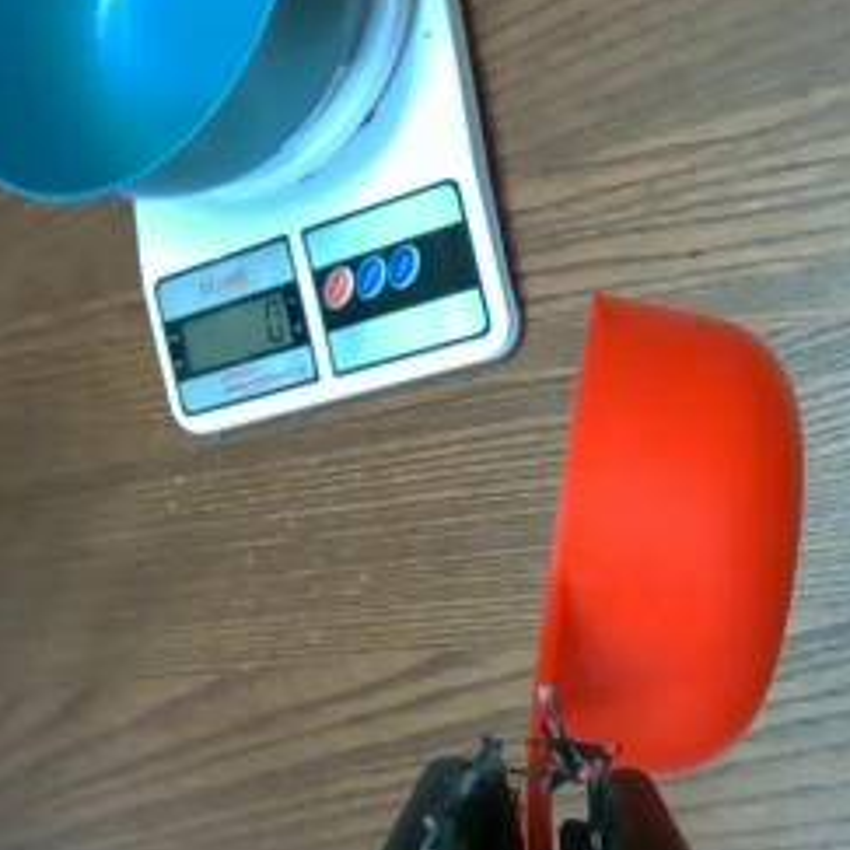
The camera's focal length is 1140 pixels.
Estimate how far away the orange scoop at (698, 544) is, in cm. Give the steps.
Actual size ≈ 2.8 cm
Opposite edges: (556, 522), (795, 559)
Apparent size = √((795 - 556)² + (559 - 522)²) = 242 px
Distance = focal length × actual size / apparent size = 1140 × 2.8 / 242 = 13.2 cm
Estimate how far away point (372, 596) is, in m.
0.422
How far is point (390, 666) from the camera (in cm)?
41.8
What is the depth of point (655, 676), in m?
0.123
